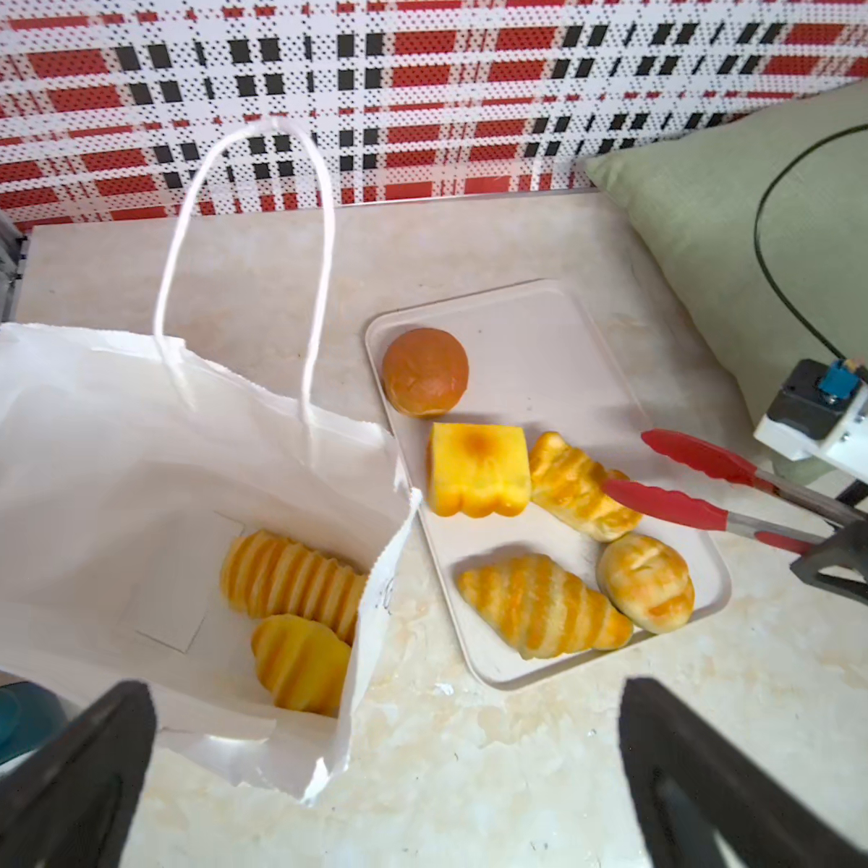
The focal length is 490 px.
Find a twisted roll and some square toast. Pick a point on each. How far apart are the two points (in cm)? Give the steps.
Twisted roll: pixel (580, 486), depth: about 45.5 cm
Square toast: pixel (476, 470), depth: about 44.6 cm
Difference across the image: about 10.0 cm
Depth difference = 45.5 - 44.6 = 0.9 cm
Distance = sqrt(difference across the image^2 + depth difference^2) = sqrt(10.0^2 + 0.9^2) = 10.0 cm
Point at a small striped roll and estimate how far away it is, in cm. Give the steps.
Location: (648, 584)
Opposite edges: (622, 613), (676, 550)
Size in pixels = sqrt((676 - 622)^2 + (613 - 550)^2) = 83 px
True size: about 7.0 cm
Depth = focal length * true size / size in pixels = 490 * 7.0 / 83 = 41.3 cm
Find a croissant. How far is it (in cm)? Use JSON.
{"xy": [537, 608], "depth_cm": 39.9}
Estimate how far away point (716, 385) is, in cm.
55.9
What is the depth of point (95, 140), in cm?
54.3
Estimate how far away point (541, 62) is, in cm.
56.5
